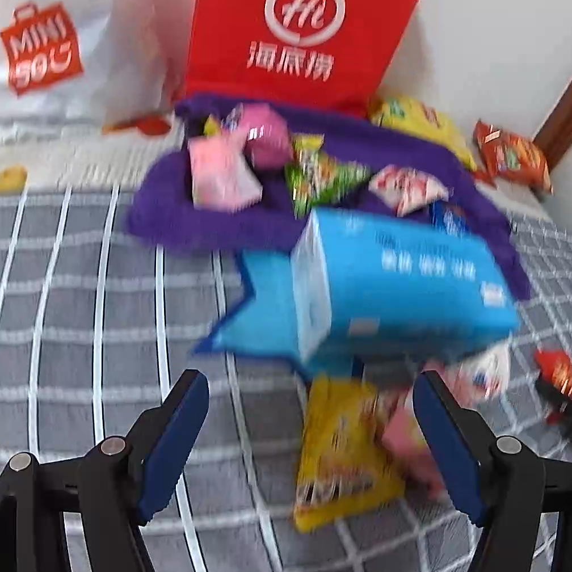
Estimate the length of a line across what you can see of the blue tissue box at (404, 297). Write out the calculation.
Actual span ≈ 9.1 cm
Opposite edges: (404, 220), (404, 353)
Apparent span = 353 − 220 = 133 px
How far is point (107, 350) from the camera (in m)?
0.18
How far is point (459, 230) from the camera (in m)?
0.33
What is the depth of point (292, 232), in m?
0.25
